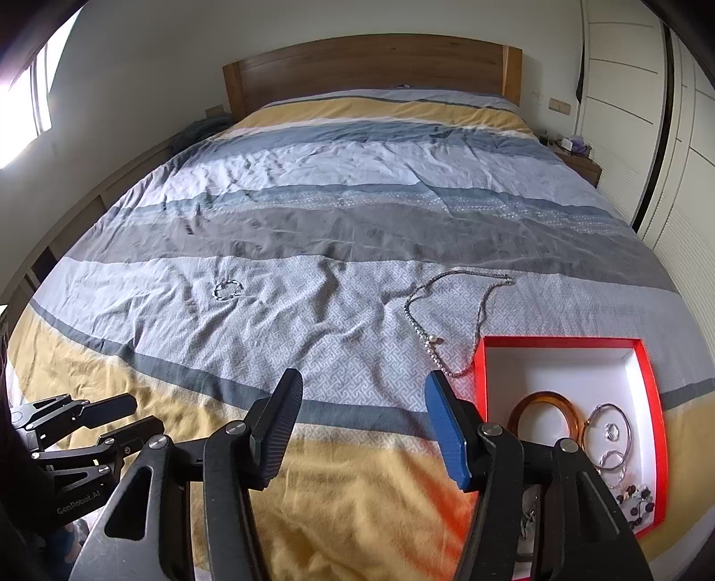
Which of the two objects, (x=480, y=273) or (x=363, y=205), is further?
(x=363, y=205)

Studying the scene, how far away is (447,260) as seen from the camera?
0.326m

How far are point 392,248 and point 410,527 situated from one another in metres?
0.308

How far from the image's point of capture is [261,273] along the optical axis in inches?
13.33

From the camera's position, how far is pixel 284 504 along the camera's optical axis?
165 mm

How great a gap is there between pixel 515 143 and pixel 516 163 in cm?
27.4

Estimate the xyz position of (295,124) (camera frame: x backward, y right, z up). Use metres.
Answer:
(-1.017, -0.310, 0.806)

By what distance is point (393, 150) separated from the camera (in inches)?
25.98

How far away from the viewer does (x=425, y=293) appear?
0.964 ft

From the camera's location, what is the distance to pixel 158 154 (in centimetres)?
126.2

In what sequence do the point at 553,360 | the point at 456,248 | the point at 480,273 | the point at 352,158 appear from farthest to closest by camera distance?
the point at 352,158 > the point at 456,248 > the point at 480,273 > the point at 553,360

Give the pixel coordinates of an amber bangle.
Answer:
[548, 414]

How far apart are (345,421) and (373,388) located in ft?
0.123

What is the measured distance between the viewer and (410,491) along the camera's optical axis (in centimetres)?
16.7

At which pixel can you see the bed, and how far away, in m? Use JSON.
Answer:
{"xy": [358, 215], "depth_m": 0.417}

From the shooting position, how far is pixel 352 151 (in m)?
0.666

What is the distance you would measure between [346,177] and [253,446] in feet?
1.850

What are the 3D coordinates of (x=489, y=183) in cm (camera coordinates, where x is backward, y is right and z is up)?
(-49.5, 26.3, 25.2)

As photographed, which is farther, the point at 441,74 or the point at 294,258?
the point at 441,74
